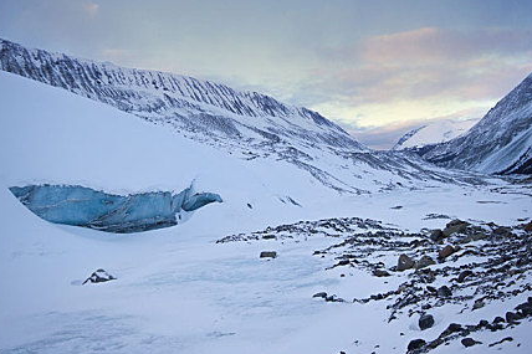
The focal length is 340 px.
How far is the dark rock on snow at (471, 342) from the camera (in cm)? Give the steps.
Opposite edges: (462, 345), (481, 341)
Physical size ≈ 21.8 cm
Size in pixels = sqrt((481 - 462)^2 + (345 - 341)^2) = 19 px
Depth = focal length * physical size / size in pixels = 340 * 21.8 / 19 = 390.1 cm
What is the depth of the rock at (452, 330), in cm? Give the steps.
Opposite edges: (439, 335), (462, 328)
Physical size ≈ 33.3 cm
Size in pixels = sqrt((462 - 439)^2 + (335 - 328)^2) = 24 px
Depth = focal length * physical size / size in pixels = 340 * 33.3 / 24 = 471.7 cm
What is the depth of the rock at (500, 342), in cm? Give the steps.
Opposite edges: (488, 344), (513, 338)
Physical size ≈ 27.2 cm
Size in pixels = sqrt((513 - 488)^2 + (344 - 338)^2) = 26 px
Depth = focal length * physical size / size in pixels = 340 * 27.2 / 26 = 355.7 cm
